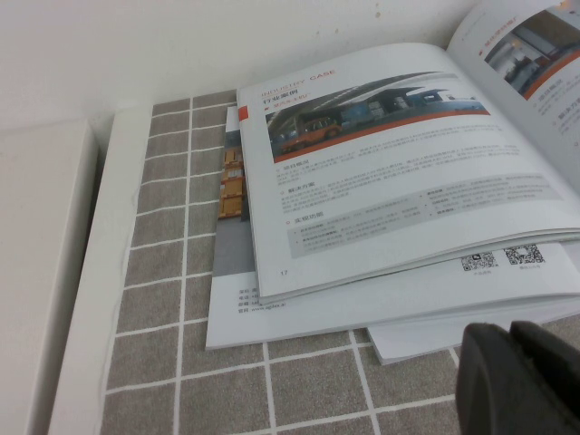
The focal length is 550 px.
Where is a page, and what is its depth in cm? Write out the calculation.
Location: (385, 169)
Edge pixels: (248, 190), (515, 132)
Span in pixels = √((515 - 248)² + (190 - 132)²) = 273 px
Physical span ≈ 20.1 cm
Depth = focal length × physical span / span in pixels = 550 × 20.1 / 273 = 40.5 cm
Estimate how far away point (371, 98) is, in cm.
46.3
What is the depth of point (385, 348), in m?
0.29
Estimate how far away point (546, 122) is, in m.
0.40
